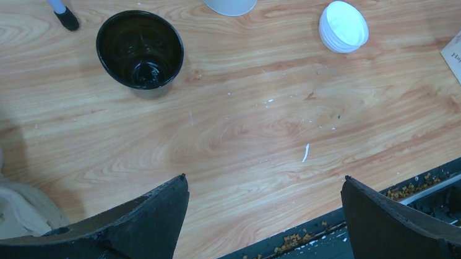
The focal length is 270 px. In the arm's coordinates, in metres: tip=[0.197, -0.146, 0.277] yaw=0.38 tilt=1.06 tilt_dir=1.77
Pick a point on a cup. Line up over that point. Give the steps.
Cup: pixel (139, 42)
Where the gripper would land: (209, 186)
Error right in the image ≈ -0.102 m
Error up in the image ≈ 0.175 m
Image right, in the arm's axes = (cos(yaw), sin(yaw)) = (cos(0.38), sin(0.38)) = (0.929, 0.371)
Image up, in the arm's axes = (-sin(yaw), cos(yaw)) = (-0.371, 0.929)
Move = error right · image right + error up · image up = -0.102 · (0.929, 0.371) + 0.175 · (-0.371, 0.929) = (-0.160, 0.125) m
Target = tip + move = (0.197, -0.146) + (-0.160, 0.125) = (0.037, -0.021) m
Distance to move = √((-0.160)² + 0.125²) = 0.203 m
Lined up to begin with (within 0.02 m)? 0.203 ≥ 0.02, so no
